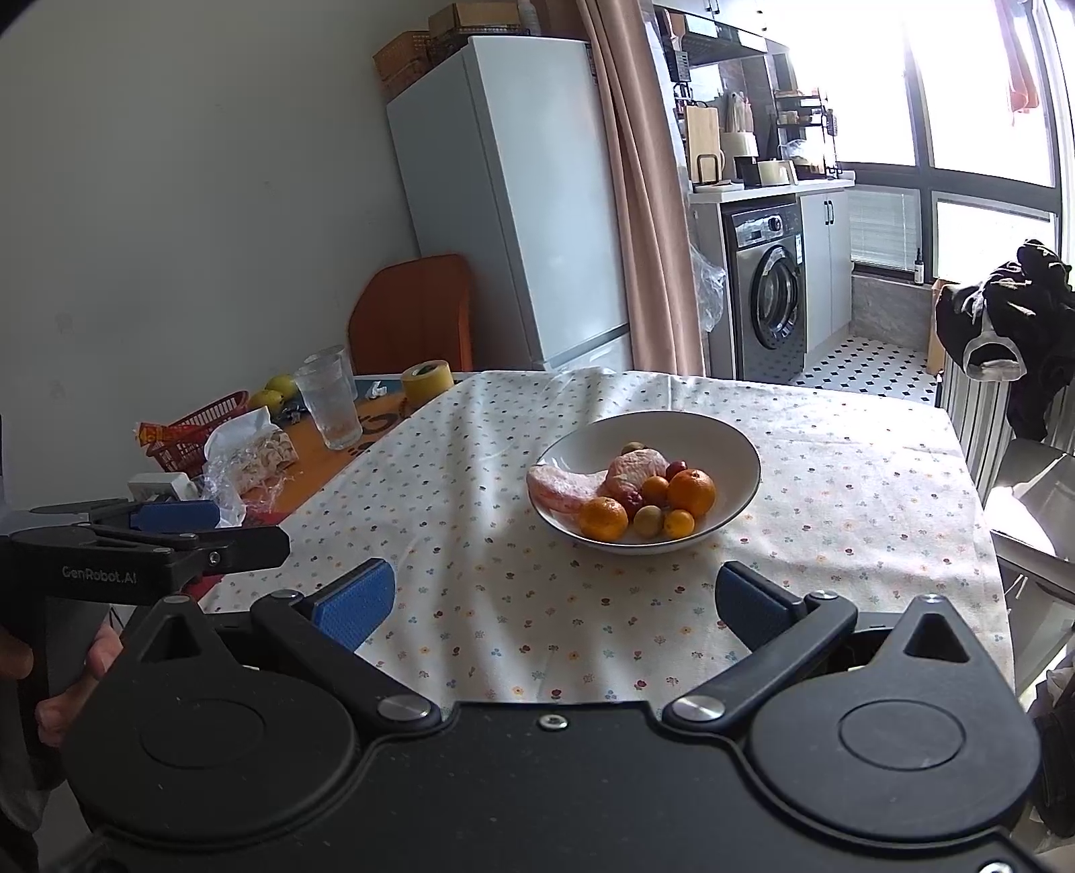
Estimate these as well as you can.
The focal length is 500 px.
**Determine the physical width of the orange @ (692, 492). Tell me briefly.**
Measured across, the orange @ (692, 492) comes to 4.0 cm.

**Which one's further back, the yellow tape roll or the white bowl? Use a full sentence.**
Of the yellow tape roll and the white bowl, the more distant from the viewpoint is the yellow tape roll.

